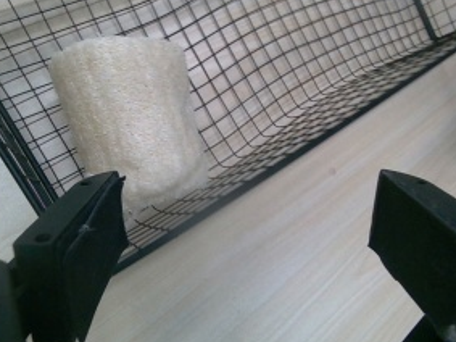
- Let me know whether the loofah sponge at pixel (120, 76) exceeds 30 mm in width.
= yep
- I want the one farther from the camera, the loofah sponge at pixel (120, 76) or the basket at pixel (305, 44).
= basket
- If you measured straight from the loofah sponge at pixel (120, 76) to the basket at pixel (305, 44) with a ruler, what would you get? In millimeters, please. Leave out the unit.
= 172
